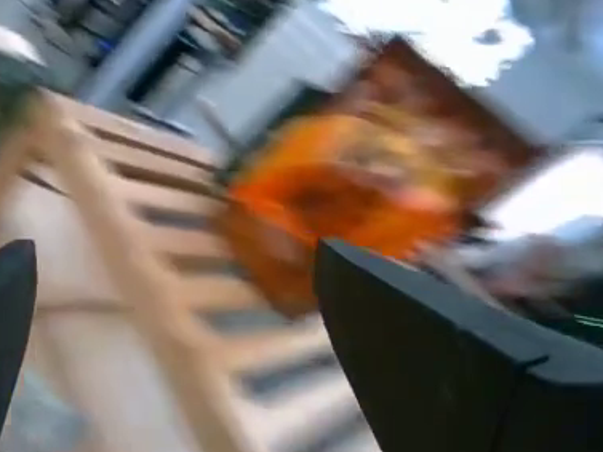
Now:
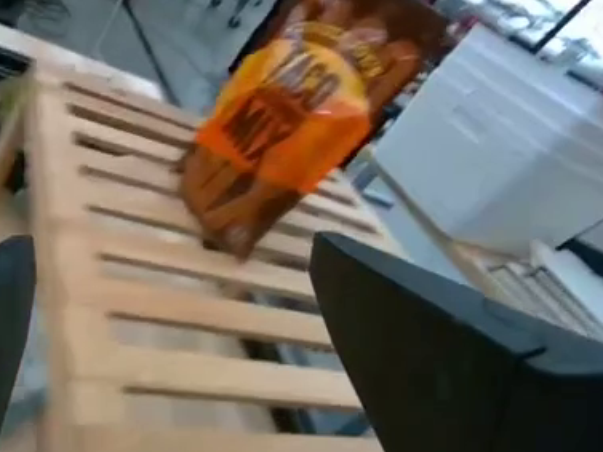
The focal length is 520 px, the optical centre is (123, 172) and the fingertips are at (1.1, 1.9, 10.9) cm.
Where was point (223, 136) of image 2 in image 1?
[281, 206]
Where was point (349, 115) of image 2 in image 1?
[425, 207]
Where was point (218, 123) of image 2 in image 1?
[274, 192]
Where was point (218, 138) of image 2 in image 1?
[276, 207]
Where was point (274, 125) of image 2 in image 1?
[345, 205]
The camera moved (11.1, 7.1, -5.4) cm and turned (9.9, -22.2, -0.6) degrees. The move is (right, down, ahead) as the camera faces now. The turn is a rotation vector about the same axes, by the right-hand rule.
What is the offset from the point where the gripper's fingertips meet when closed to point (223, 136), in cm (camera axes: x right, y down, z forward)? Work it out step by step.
Match in image 1: (281, 206)
Lens distortion: small
With the camera's turn undone = (281, 206) rotated by (-9.9, 22.2, 0.6) degrees = (555, 322)
Parallax in x = 555 - 223 = 332 px
Pixels from centre = 555 - 123 = 432 px
Depth = (focal length * move right - pixels from centre * move ahead) / parallax = (520 * 11.1 - 432 * (-5.4)) / 332 = (5772 - (-2332.8)) / 332 = 8104.8 / 332 = 24.4 cm
Right of the camera = (x - centre x) * depth / focal length = (223 - 123) * 24.4 / 520 = 4.7 cm
Down from the camera = (y - centre y) * depth / focal length = (136 - 172) * 24.4 / 520 = -1.7 cm
Offset = (right, down, depth) - fingertips = (4.7, -1.7, 24.4) - (1.1, 1.9, 10.9) = (3.6, -3.6, 13.5) cm
Would the fingertips close on that exact spot? no
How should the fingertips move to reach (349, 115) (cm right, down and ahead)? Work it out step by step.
Match in image 1: (425, 207)
Lens distortion: small
With the camera's turn undone = (425, 207) rotated by (-9.9, 22.2, 0.6) degrees = (817, 342)
Parallax in x = 817 - 349 = 468 px
Pixels from centre = 817 - 123 = 694 px
Depth = (focal length * move right - pixels from centre * move ahead) / parallax = (520 * 11.1 - 694 * (-5.4)) / 468 = (5772 - (-3747.6)) / 468 = 9519.6 / 468 = 20.3 cm
Right of the camera = (x - centre x) * depth / focal length = (349 - 123) * 20.3 / 520 = 8.8 cm
Down from the camera = (y - centre y) * depth / focal length = (115 - 172) * 20.3 / 520 = -2.2 cm
Offset = (right, down, depth) - fingertips = (8.8, -2.2, 20.3) - (1.1, 1.9, 10.9) = (7.7, -4.1, 9.4) cm
Would the fingertips close on that exact spot? no
